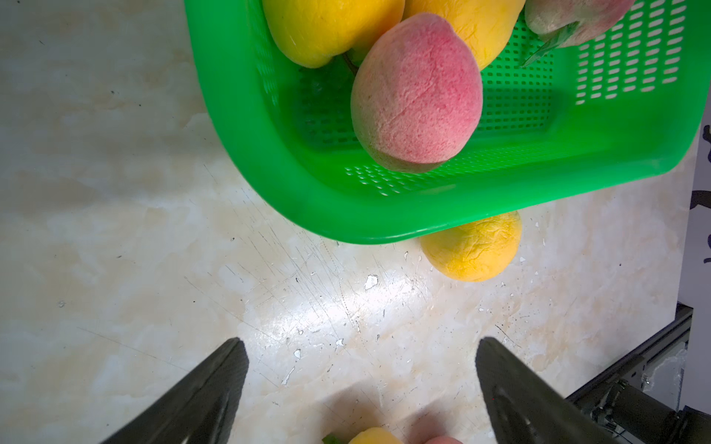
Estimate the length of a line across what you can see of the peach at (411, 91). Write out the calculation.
True span ≈ 6.5 cm
Edge pixels: (374, 45), (459, 150)
Span in the image = √((459 − 374)² + (150 − 45)²) = 135 px
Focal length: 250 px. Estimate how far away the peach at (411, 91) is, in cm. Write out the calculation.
Distance = focal length × true span ÷ span in the image = 250 × 6.5 ÷ 135 = 12.0 cm
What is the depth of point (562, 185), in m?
0.147
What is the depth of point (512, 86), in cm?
24.1
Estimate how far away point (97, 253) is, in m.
0.144
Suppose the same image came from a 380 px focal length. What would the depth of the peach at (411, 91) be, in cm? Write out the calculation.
Distance = focal length × true span ÷ span in the image = 380 × 6.5 ÷ 135 = 18.3 cm
